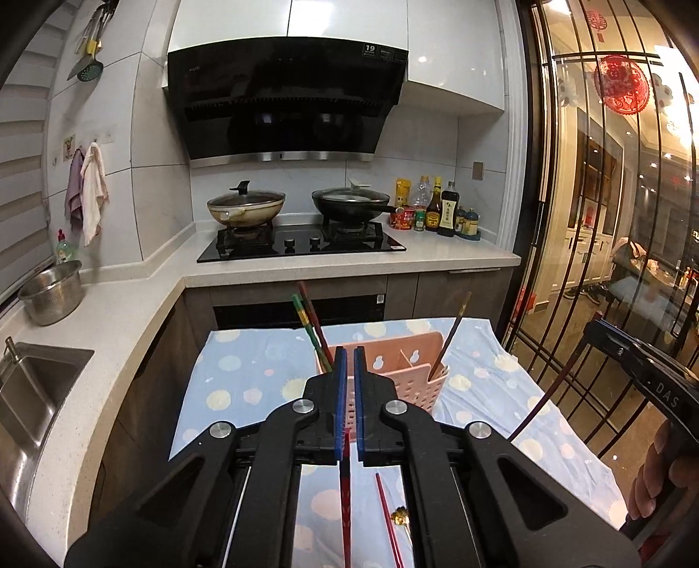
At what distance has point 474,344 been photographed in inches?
23.07

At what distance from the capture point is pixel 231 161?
1.079 m

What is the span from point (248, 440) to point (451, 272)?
0.996 m

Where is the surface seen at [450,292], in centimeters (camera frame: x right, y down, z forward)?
(39.9, 3.6, 101.8)

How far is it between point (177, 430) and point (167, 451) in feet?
0.867

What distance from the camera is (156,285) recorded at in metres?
0.654

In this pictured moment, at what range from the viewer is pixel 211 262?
0.826 m

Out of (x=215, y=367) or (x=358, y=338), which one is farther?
(x=358, y=338)

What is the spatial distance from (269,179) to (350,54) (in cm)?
71.1

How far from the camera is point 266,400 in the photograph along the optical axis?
41.7 cm

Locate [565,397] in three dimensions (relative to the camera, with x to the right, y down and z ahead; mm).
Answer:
(975, 515, 840)

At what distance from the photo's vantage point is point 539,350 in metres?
1.008

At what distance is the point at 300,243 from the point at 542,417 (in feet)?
3.113

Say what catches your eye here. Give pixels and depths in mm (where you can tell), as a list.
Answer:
- light blue dotted cloth (245, 376): 461 mm
- pink perforated utensil holder (406, 372): 312 mm
- gold spoon (400, 518)
- sink (26, 393)
- red chopstick (345, 498)

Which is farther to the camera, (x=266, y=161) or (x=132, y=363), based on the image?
(x=266, y=161)

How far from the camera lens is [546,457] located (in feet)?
0.938

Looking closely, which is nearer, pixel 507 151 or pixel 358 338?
pixel 358 338

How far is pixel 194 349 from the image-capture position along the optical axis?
2.661 feet
